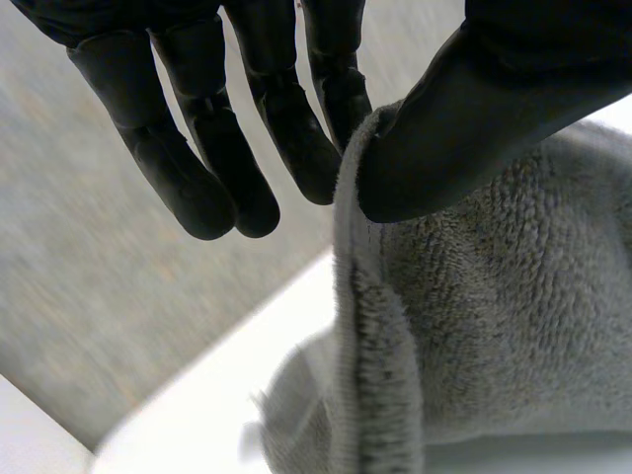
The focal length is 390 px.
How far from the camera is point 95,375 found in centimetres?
59.2

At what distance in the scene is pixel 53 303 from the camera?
1.840ft

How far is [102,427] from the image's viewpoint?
600mm

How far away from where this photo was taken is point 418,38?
0.746 metres

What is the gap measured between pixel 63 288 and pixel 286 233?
13.80 inches

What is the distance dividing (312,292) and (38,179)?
42.4 centimetres

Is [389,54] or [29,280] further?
[389,54]

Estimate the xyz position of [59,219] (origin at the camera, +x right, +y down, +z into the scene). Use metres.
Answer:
(-0.370, -0.030, 0.553)

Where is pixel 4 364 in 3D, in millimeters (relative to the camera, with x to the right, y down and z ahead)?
(-444, 177, 546)

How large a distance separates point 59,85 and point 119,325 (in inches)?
14.12

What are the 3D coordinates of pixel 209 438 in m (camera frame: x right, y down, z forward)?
(-0.129, 0.240, 0.465)

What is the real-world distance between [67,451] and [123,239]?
0.310m

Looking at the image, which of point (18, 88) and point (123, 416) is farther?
point (123, 416)

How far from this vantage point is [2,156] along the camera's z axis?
0.520 m

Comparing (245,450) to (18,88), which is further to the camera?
(18,88)

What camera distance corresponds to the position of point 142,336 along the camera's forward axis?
0.611 m

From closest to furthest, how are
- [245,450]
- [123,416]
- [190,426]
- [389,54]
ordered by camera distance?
[245,450] < [190,426] < [123,416] < [389,54]

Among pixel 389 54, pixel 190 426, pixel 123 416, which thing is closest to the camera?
pixel 190 426

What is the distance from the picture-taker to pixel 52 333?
22.22 inches

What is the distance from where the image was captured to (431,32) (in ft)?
2.478

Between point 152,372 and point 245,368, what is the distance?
0.620 ft

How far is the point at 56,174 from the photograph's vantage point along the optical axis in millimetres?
546

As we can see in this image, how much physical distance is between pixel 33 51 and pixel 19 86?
0.168ft
